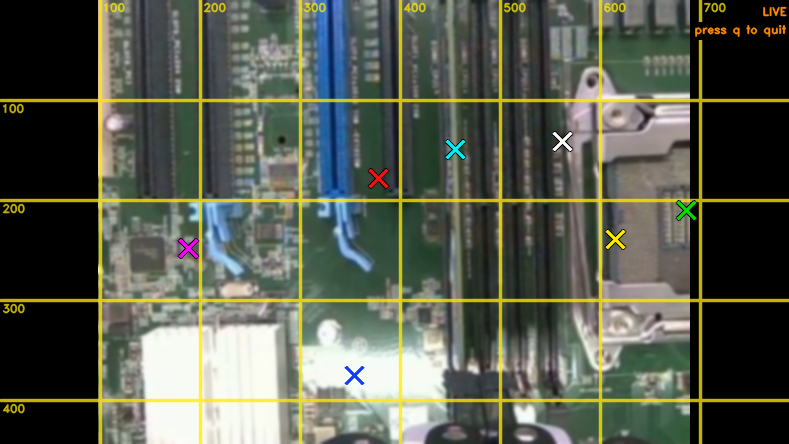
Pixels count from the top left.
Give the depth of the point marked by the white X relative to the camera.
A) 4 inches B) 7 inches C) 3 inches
B
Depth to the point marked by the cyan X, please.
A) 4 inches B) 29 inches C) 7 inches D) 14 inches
C
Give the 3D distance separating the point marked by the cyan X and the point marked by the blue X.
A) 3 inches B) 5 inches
A
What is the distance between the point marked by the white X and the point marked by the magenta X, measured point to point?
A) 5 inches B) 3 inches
A
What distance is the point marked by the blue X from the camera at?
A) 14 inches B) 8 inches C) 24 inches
B
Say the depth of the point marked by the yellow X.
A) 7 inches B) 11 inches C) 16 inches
A
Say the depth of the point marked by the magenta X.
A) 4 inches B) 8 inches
B
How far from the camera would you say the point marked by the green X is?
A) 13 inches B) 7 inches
B
